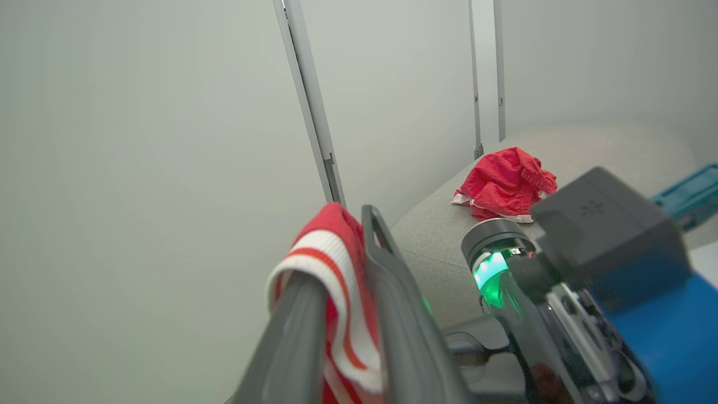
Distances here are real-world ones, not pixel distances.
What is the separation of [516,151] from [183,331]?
0.739 m

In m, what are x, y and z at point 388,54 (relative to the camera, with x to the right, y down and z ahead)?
(0.105, -0.469, 0.919)

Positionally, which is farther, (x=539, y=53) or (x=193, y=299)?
(x=539, y=53)

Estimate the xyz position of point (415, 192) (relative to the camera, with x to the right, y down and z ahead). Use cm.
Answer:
(24.2, -0.5, 114.2)

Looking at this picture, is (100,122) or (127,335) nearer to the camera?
(100,122)

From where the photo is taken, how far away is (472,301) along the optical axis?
17.81 inches

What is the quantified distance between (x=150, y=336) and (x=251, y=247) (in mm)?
241

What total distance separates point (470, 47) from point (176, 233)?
4.997ft

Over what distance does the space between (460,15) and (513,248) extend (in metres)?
1.481

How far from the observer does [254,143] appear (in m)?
0.612

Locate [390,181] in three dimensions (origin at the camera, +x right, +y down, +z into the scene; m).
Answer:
(0.121, -0.043, 1.007)

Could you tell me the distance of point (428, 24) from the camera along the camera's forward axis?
108.8cm

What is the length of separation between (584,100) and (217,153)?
1.377m

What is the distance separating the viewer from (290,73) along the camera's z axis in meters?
0.663

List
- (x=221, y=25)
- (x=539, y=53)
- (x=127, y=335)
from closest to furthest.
(x=127, y=335) → (x=221, y=25) → (x=539, y=53)

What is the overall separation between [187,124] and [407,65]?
78.8 centimetres

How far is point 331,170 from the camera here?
0.792m

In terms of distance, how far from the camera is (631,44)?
0.914 metres

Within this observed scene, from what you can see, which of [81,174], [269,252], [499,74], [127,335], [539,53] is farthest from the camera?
[499,74]

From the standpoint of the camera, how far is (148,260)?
18.98 inches

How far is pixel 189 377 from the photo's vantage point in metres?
0.545

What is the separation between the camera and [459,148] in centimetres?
141.7
